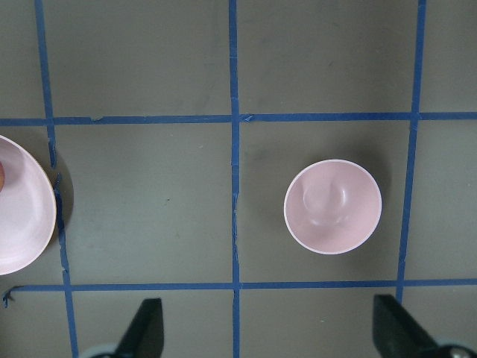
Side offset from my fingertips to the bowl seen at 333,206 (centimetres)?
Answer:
Looks like 11.2 centimetres to the right.
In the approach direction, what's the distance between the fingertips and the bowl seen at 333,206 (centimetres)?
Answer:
31.1 centimetres more.
